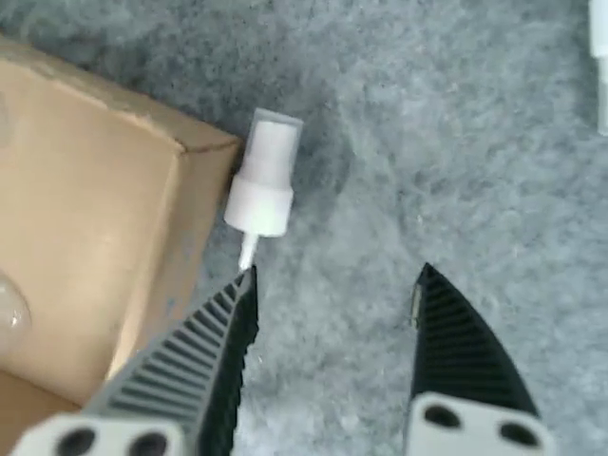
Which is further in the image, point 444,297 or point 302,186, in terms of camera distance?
point 302,186

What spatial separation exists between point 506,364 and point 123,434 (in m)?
0.073

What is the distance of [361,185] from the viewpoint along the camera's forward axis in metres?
0.159

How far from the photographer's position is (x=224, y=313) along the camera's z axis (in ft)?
0.357

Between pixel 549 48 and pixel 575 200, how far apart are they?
0.052 m

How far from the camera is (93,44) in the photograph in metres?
0.157

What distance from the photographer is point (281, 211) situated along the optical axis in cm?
15.3

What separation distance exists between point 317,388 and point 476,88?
0.135m

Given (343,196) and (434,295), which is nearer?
(434,295)

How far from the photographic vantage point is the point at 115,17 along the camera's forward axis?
0.153 metres

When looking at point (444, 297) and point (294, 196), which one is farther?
point (294, 196)

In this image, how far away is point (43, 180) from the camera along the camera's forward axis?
0.562 feet

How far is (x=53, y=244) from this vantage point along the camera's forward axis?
179mm

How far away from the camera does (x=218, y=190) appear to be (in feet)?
0.522

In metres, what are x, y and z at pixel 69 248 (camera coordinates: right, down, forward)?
(-0.097, 0.006, 0.179)

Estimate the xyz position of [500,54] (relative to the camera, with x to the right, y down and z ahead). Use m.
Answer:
(0.064, -0.058, 0.140)

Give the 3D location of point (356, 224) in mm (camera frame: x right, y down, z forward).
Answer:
(20, -3, 164)

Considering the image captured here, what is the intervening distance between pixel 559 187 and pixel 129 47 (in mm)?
160

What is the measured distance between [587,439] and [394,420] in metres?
0.080

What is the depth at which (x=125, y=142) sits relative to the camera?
0.164 m

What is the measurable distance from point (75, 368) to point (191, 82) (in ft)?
0.454
